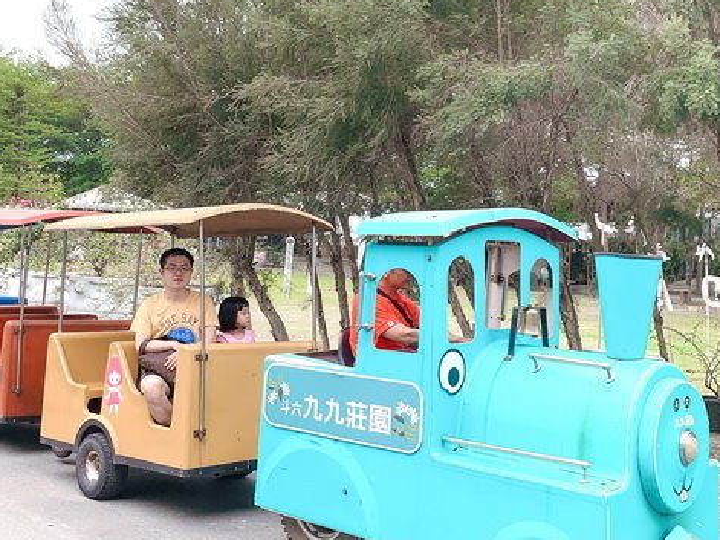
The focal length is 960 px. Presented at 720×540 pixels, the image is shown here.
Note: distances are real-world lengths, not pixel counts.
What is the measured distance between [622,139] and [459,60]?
176cm

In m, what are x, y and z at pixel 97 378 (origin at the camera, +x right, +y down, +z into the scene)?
(-2.28, 0.94, 8.24)

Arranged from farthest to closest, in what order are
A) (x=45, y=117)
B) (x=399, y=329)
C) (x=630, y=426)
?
(x=45, y=117), (x=399, y=329), (x=630, y=426)

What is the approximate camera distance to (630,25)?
7066 mm

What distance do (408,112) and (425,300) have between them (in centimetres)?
406

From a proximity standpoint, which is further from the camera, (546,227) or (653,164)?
(653,164)

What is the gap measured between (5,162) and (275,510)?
35.1m

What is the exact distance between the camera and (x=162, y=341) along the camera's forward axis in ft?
23.0

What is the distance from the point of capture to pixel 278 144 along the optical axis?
33.7 ft

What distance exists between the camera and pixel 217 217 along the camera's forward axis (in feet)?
22.0

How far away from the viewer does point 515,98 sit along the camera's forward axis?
24.6 ft

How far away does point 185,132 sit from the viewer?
11.2 metres

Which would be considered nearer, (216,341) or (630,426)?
(630,426)

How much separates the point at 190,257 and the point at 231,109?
11.0 ft

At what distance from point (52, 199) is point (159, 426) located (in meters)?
25.1

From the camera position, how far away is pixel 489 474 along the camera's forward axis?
486 cm

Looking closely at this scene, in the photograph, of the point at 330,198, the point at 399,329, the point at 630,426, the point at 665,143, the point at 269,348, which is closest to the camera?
the point at 630,426

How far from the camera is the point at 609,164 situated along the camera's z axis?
30.5 feet

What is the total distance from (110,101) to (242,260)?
2655 mm

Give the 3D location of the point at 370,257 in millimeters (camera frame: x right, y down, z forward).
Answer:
(57, -73, 5496)

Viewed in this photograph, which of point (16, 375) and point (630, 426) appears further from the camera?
point (16, 375)

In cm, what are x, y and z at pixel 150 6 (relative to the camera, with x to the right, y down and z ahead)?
(-239, -300, 1066)

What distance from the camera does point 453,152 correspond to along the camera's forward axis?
27.0 ft
